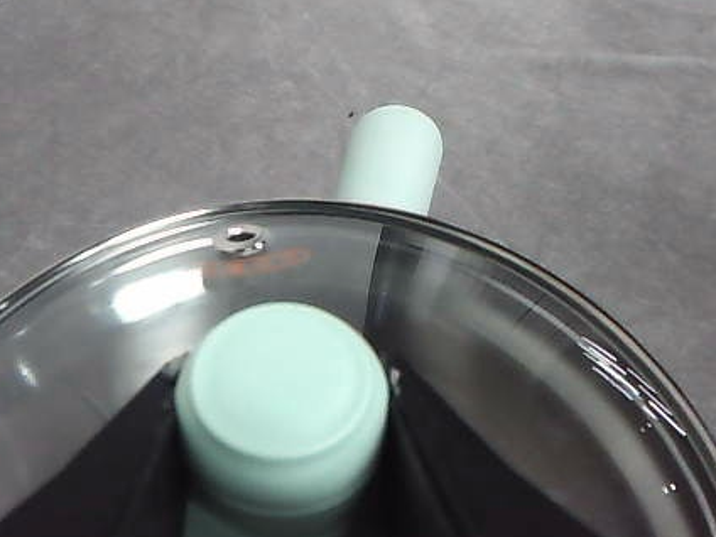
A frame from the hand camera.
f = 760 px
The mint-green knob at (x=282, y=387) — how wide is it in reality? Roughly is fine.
I'd estimate 3 cm.

